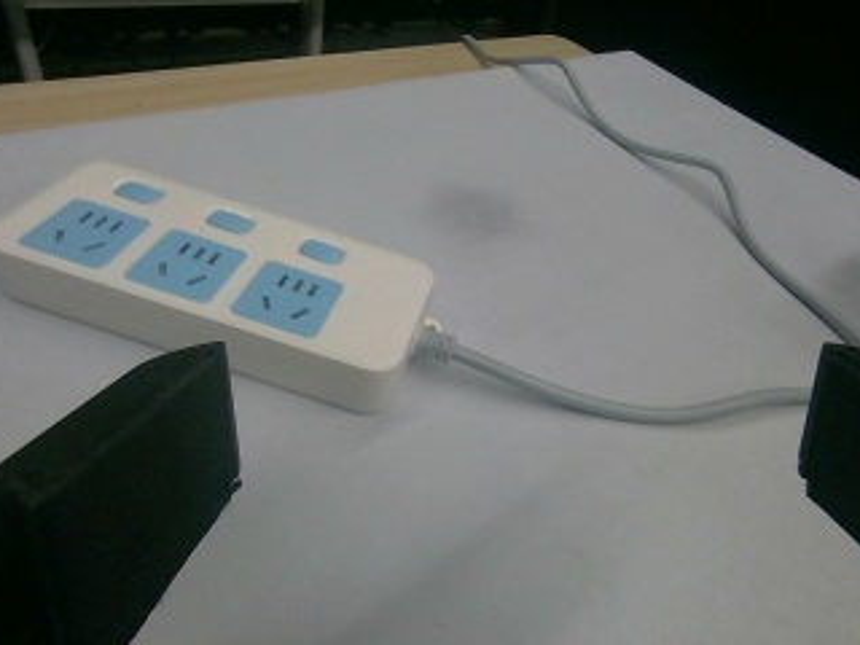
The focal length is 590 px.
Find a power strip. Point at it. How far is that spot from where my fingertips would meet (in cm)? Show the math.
Where the fingertips would meet: pixel (514, 361), depth ≈ 11.4 cm
Power strip: pixel (149, 259), depth ≈ 22.7 cm
Forward = object depth − fingertip depth = 22.7 − 11.4 = 11.3 cm
Right of the fingertips ≈ -13.3 cm
Down from the fingertips ≈ -3.2 cm
Straight-line distance = √(forward² + right² + down²) = √(11.3² + (-13.3)² + (-3.2)²) = 17.7 cm
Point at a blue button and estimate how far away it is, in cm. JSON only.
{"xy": [315, 248], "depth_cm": 25.5}
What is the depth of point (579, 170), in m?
0.421
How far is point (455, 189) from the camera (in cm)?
36.7
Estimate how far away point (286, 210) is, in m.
0.313
